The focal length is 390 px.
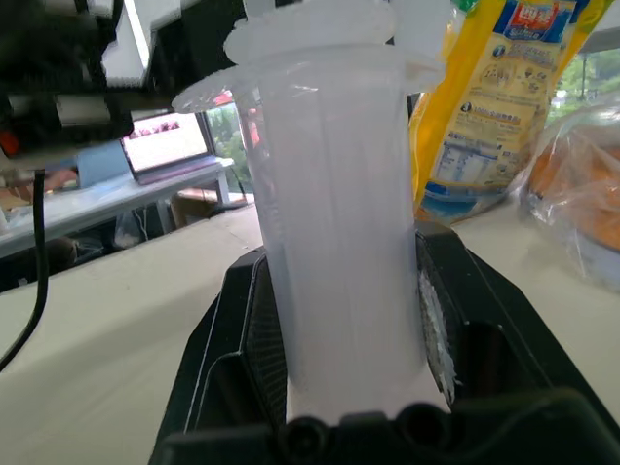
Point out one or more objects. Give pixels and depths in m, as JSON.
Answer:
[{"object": "syringe", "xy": [340, 222], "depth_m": 0.075}]

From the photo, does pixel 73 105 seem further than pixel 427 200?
No

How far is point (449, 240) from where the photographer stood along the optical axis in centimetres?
7.6

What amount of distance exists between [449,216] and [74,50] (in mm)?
392

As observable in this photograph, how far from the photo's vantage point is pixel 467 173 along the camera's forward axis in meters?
0.399

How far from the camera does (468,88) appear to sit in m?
0.356

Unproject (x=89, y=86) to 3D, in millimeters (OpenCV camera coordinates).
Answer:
(-74, -49, 128)

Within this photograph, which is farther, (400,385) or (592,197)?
(592,197)

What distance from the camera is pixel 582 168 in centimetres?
31.2

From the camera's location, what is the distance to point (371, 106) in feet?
0.237

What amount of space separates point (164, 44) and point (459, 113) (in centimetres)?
29.9

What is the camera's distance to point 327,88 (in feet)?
0.229

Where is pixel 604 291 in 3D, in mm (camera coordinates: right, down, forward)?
(219, 44, 286)

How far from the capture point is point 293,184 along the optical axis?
7.3cm

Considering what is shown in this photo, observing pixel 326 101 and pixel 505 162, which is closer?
pixel 326 101

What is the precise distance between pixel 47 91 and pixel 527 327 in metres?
0.149

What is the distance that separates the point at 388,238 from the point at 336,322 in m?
0.020

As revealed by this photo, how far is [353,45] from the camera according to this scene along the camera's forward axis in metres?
0.070
